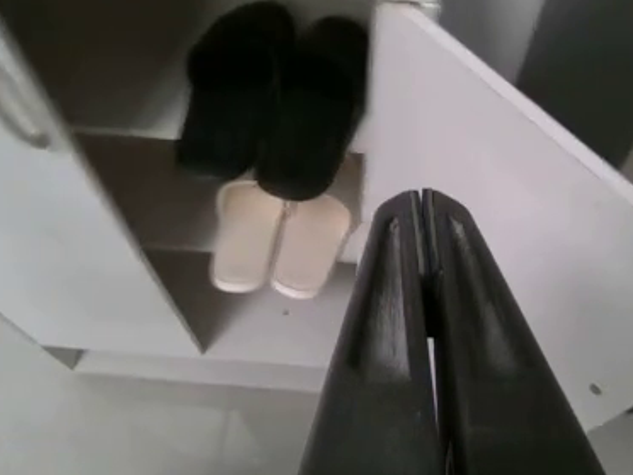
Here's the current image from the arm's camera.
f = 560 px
The point at (339, 240) is at a depth of 71.9 cm.
The range offset of the point at (65, 337) beyond the point at (43, 230) is 28.7 cm.
Of the point at (135, 14) and the point at (453, 60), the lower depth value goes to the point at (453, 60).
Judging by eye, the point at (188, 89) is 61.2 cm from the camera.
The estimated depth of the point at (0, 239) from the camera is 70.0 cm.
